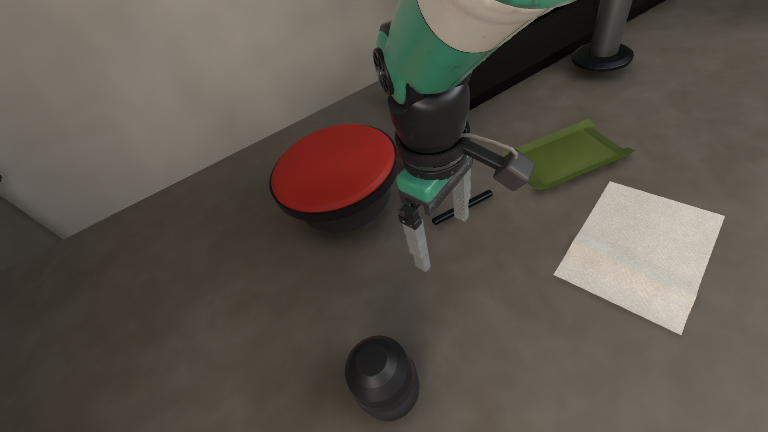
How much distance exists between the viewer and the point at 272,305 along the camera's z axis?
1.735ft

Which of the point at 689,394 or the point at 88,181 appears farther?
the point at 88,181

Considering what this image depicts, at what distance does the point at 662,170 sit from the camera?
1.788ft

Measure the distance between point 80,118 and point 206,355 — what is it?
3.499 ft

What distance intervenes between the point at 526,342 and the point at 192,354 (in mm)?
445

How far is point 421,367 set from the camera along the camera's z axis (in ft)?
1.407

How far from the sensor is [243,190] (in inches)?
28.41

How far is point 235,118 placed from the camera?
1370mm

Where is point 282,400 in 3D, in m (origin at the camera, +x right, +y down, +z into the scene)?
(-0.123, 0.224, 0.437)

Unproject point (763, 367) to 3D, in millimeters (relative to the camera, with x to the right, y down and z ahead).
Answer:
(382, 152, 362)

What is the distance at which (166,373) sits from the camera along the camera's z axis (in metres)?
0.492

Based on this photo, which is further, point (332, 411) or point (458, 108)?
point (332, 411)

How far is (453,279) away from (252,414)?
0.303 metres

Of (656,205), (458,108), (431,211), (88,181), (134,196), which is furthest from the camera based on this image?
(134,196)

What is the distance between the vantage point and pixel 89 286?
632mm

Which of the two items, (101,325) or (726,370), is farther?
(101,325)

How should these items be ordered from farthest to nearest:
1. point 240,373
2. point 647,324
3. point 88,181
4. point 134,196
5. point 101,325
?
point 134,196 > point 88,181 > point 101,325 > point 240,373 > point 647,324

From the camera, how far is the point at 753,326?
387 mm

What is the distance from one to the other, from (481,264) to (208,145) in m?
1.237

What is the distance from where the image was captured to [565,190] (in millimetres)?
558

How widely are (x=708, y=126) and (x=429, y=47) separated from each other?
2.114ft

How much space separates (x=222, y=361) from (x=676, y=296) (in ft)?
1.880

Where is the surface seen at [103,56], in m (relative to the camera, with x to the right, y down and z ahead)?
(-0.833, -0.474, 1.067)
